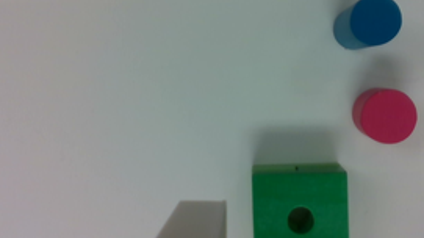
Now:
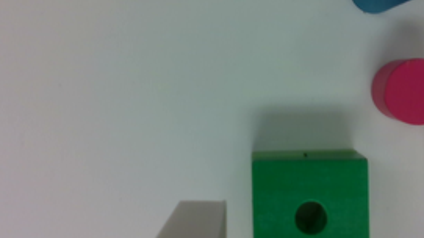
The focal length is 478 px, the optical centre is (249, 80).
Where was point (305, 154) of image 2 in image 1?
[297, 167]
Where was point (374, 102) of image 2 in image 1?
[355, 123]
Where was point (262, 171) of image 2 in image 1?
[260, 182]
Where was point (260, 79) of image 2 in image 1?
[259, 104]
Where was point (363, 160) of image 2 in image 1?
[343, 173]
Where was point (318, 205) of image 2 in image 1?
[307, 210]
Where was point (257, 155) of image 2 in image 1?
[256, 169]
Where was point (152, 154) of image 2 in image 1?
[170, 167]
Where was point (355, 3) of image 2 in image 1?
[338, 41]
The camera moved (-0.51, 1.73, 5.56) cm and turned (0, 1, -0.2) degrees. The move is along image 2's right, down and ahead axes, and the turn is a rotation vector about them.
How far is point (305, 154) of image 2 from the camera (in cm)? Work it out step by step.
Same point in image 1: (297, 167)
Lens distortion: small
Without the rotation = (297, 167) rotated by (0, -1, 0.2) degrees = (288, 167)
Parallax in x = 288 - 305 = -17 px
Pixels from centre = 288 - 249 = 39 px
Depth = (focal length · move right - pixels from centre · move ahead) / parallax = (478 · (-0.51) - 39 · 5.56) / (-17) = (-243.78 - 216.84) / (-17) = -460.62 / (-17) = 27.1 cm
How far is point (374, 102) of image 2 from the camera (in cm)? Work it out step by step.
Same point in image 1: (355, 123)
Lens distortion: small
Without the rotation = (355, 123) rotated by (0, -1, 0.2) degrees = (346, 123)
Parallax in x = 346 - 374 = -28 px
Pixels from centre = 346 - 249 = 97 px
Depth = (focal length · move right - pixels from centre · move ahead) / parallax = (478 · (-0.51) - 97 · 5.56) / (-28) = (-243.78 - 539.32) / (-28) = -783.1 / (-28) = 28.0 cm
